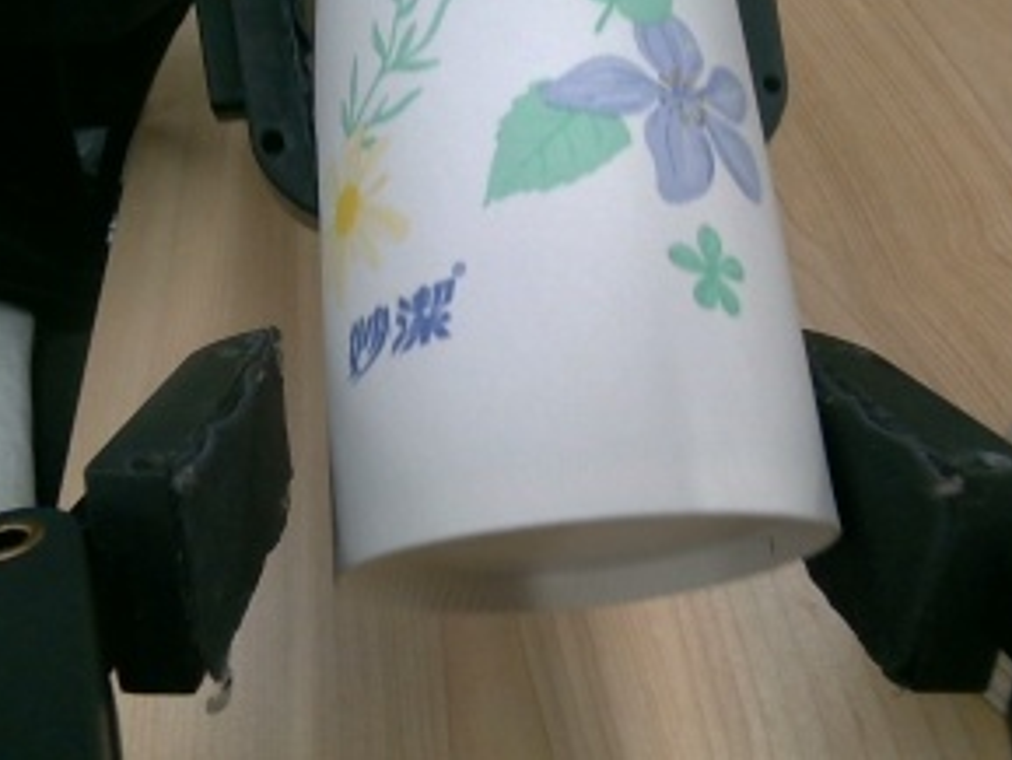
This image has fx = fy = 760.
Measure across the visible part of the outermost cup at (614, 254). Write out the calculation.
Actual span ≈ 4.9 cm
Edge pixels: (325, 270), (783, 246)
Span in the image = √((783 − 325)² + (270 − 246)²) = 459 px
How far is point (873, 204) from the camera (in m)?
0.252
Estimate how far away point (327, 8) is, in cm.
9.8
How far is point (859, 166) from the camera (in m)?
0.263
